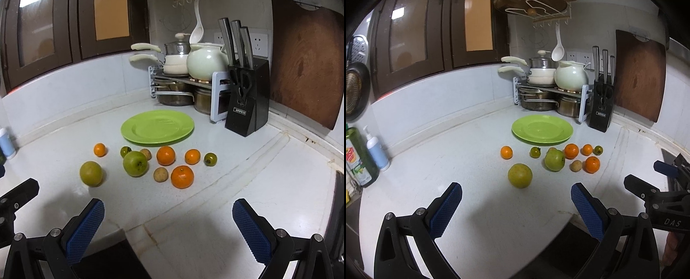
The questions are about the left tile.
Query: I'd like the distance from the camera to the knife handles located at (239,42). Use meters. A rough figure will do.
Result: Around 0.29 meters.
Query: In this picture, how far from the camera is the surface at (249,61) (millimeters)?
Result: Around 306 millimeters.
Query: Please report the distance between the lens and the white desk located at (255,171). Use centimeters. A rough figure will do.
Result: Around 30 centimeters.
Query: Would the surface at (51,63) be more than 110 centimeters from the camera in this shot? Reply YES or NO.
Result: NO.
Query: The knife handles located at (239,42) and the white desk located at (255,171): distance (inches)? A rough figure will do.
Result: Around 12 inches.
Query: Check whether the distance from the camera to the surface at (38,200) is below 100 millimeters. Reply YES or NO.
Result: NO.
